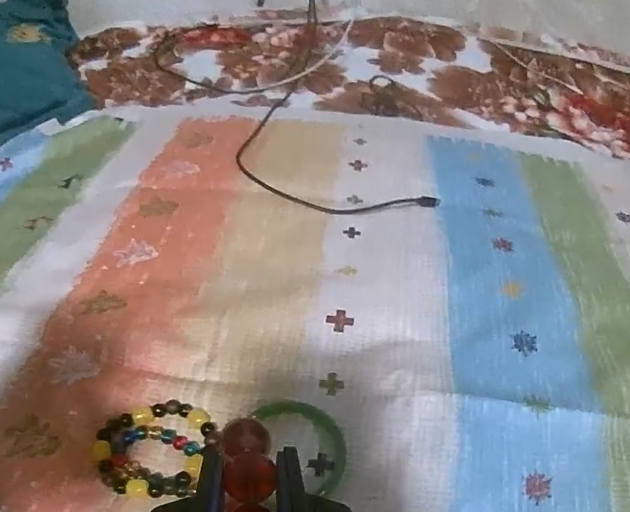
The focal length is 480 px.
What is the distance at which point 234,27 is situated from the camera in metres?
0.863

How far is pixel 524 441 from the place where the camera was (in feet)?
0.895

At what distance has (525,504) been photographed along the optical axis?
0.796 feet

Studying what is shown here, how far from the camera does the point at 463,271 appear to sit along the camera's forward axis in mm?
399

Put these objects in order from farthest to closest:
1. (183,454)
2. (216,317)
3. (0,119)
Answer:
(0,119), (216,317), (183,454)

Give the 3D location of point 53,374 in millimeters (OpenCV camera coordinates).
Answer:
(-192, 82, 308)

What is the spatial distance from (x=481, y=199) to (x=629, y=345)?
214 millimetres

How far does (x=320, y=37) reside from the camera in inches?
32.25

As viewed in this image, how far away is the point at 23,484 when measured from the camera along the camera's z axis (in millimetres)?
236

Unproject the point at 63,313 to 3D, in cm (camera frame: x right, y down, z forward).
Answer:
(-20.5, 4.1, 35.4)

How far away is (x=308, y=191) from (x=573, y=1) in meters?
0.718

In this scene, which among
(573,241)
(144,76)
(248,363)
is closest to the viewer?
(248,363)

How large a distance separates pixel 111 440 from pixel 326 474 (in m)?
0.140

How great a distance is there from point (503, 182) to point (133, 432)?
0.459m

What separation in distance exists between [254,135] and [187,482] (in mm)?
431

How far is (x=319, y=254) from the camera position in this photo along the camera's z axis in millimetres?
412

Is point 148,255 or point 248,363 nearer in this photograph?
point 248,363

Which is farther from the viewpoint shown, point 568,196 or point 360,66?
point 360,66

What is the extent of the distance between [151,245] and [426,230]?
0.828ft

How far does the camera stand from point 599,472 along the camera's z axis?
256mm

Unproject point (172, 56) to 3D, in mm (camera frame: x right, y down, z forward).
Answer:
(-244, -375, 802)

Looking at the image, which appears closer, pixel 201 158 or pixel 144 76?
pixel 201 158

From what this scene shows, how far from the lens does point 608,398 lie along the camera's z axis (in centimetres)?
30.0
